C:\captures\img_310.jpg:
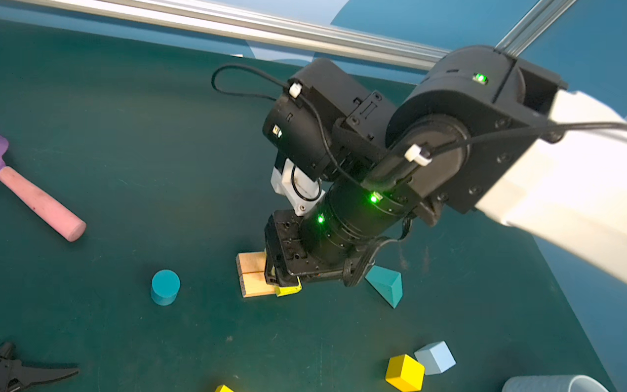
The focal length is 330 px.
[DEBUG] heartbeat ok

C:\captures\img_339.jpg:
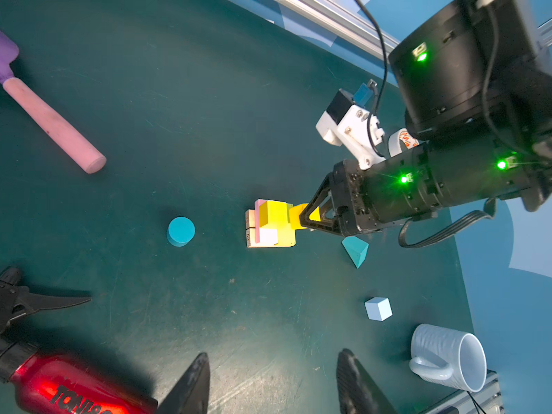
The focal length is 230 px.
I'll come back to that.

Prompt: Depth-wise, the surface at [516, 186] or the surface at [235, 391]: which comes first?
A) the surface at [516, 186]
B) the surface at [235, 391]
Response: A)

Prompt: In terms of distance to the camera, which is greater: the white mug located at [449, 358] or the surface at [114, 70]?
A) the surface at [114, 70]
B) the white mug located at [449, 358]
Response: B)

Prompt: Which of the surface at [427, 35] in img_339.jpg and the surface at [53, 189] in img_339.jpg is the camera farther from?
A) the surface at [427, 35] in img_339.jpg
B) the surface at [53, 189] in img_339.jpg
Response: B)

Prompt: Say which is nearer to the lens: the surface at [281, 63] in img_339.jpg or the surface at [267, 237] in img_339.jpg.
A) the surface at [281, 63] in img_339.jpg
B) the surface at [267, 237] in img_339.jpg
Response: B)

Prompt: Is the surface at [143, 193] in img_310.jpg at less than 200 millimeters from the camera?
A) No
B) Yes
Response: A)

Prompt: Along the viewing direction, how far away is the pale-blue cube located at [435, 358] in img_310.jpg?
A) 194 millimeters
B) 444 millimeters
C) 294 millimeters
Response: B)

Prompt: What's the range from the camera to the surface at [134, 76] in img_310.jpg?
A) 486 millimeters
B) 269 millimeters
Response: A)

